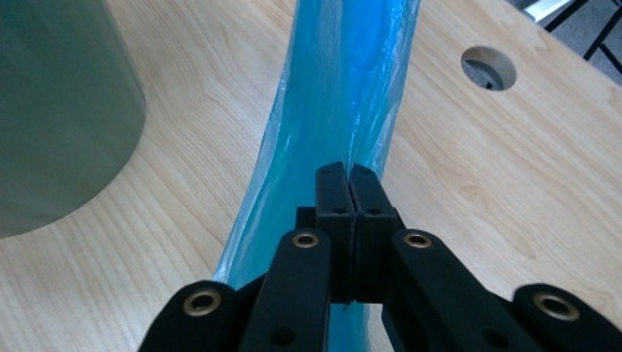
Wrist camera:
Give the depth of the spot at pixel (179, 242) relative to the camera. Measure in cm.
19.4 centimeters
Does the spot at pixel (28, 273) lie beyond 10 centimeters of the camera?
yes
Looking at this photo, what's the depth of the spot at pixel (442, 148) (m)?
0.238 meters
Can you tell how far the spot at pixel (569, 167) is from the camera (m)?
0.241 meters
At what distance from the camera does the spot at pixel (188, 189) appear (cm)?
20.8 centimeters
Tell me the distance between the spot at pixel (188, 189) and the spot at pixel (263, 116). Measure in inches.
2.9 inches
